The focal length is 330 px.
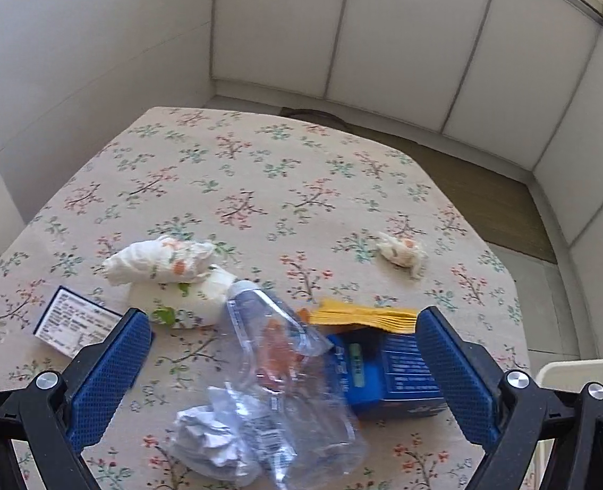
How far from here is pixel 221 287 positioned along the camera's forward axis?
266mm

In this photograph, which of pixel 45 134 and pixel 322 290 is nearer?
pixel 322 290

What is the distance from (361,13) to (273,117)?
55.7 cm

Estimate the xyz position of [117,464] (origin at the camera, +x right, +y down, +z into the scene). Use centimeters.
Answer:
(-13.8, 17.4, 18.1)

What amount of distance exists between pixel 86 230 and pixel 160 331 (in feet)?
0.51

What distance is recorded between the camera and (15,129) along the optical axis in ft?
1.10

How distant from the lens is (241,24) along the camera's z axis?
2.716 feet

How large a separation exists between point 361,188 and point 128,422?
371mm

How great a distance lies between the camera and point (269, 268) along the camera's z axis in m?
0.33

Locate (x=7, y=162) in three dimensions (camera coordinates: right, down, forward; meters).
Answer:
(-0.455, -0.118, 0.341)

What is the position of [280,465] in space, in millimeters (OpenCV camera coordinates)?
(-10, 118, 145)

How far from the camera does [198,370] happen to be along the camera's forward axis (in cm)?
24.9

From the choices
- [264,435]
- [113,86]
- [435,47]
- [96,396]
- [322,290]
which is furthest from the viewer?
[435,47]

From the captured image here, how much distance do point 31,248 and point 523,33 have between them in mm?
1195

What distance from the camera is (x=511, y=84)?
2.535ft

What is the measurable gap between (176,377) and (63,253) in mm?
185

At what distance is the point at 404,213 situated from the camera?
0.42 metres

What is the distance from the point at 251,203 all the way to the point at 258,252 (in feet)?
0.22

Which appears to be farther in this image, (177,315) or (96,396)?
(177,315)

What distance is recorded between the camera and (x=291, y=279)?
32.4cm

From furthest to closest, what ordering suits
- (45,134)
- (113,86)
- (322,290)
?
(113,86) > (45,134) > (322,290)

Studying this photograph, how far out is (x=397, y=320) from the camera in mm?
190

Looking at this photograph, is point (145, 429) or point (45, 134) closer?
point (145, 429)
